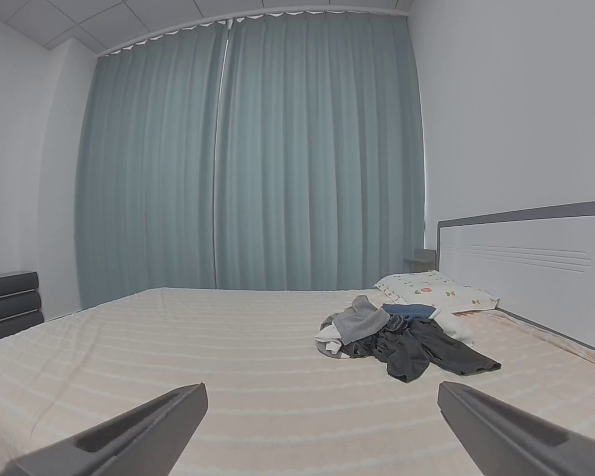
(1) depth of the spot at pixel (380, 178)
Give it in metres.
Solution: 1.938
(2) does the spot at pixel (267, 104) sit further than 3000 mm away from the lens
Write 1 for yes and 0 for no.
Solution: 0
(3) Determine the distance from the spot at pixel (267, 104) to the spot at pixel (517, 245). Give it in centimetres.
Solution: 200.7
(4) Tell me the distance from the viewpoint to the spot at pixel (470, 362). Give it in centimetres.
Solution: 51.1
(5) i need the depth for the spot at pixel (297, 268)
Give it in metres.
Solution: 1.976
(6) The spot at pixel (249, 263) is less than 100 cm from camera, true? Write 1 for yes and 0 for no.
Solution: 0
